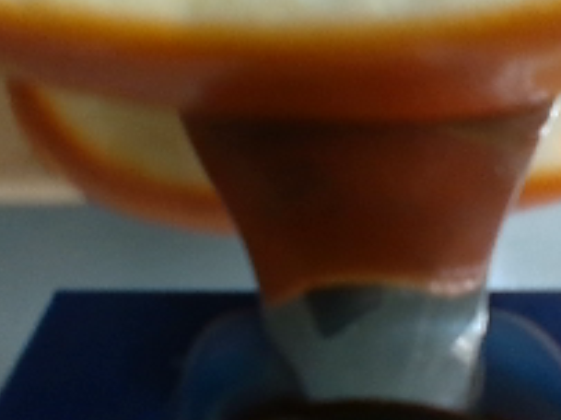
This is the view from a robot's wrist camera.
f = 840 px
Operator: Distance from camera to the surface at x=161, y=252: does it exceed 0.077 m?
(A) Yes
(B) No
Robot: A
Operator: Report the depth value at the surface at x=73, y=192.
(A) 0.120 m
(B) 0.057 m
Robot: A
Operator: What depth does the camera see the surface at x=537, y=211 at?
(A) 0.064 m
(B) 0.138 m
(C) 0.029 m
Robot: B
